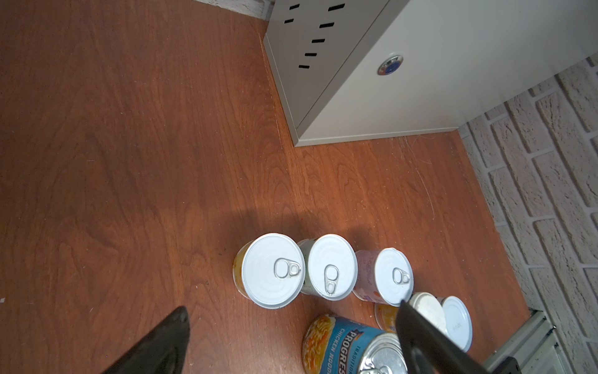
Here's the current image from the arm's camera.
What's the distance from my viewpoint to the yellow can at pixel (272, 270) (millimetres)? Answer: ~236 mm.
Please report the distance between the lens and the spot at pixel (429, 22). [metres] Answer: ~0.195 m.
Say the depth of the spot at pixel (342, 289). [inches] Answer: ~10.5 in.
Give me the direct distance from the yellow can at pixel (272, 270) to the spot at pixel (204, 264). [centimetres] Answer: ~9.2 cm.
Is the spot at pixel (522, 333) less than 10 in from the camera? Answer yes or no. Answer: No.
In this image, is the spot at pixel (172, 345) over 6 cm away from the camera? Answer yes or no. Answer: Yes.
